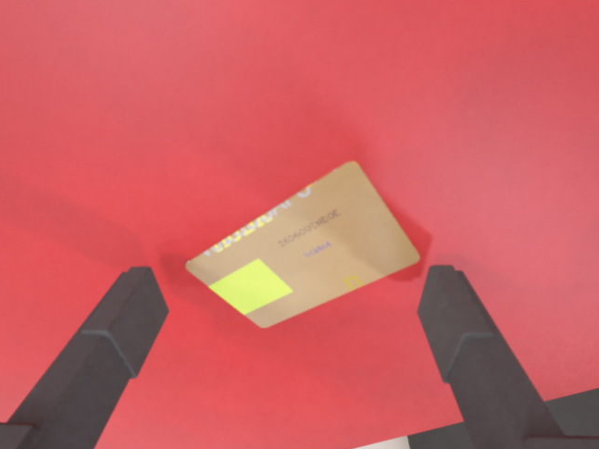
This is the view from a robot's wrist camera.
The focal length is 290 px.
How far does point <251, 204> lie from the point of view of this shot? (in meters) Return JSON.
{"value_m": 0.109}
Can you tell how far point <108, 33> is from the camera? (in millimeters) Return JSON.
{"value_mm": 79}
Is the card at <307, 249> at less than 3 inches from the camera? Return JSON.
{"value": false}
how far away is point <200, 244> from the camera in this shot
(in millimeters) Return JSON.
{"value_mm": 122}
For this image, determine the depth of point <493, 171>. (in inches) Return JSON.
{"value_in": 3.8}
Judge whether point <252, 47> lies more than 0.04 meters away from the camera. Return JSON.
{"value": true}
